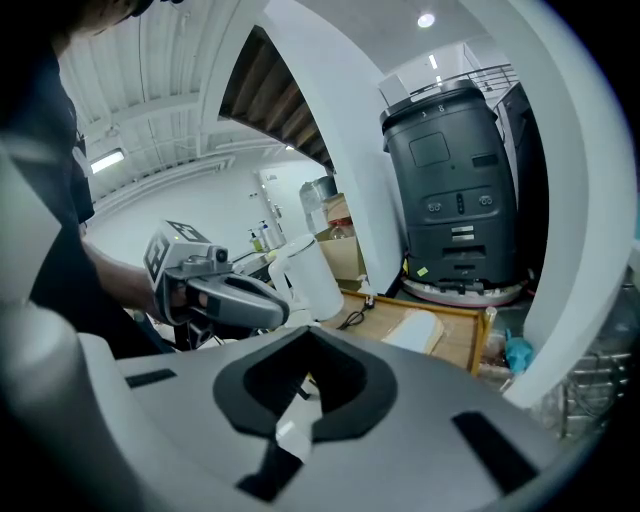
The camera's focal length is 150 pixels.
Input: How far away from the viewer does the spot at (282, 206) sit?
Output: 3.37 metres.
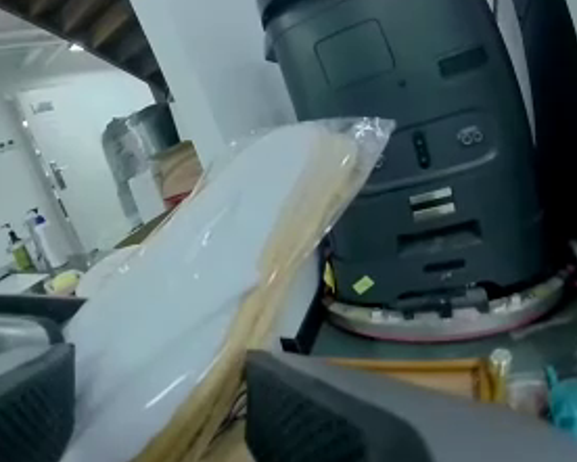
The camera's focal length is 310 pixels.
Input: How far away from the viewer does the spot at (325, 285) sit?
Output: 1.14 metres.
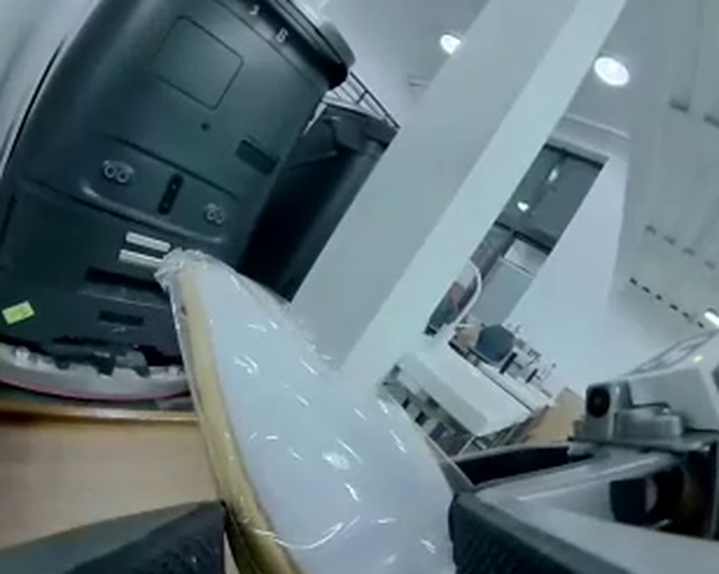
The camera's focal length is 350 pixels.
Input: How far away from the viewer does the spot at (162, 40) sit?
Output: 0.53 metres.
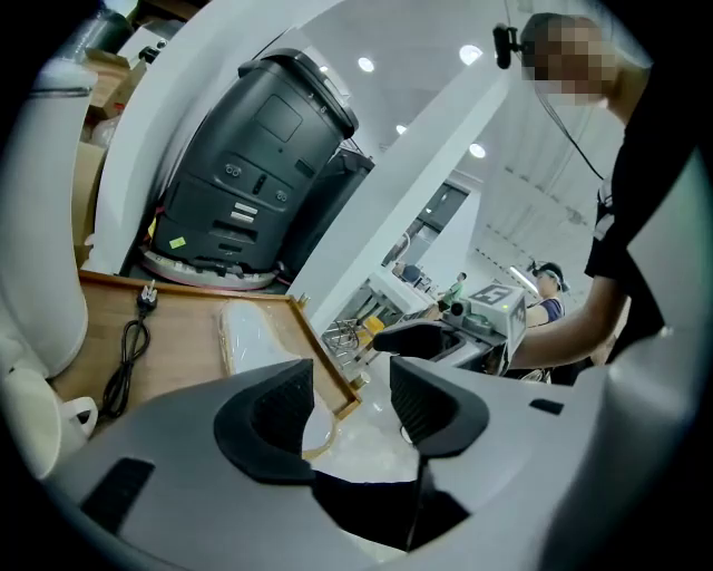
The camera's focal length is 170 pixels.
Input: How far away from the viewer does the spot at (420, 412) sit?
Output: 0.07 metres.
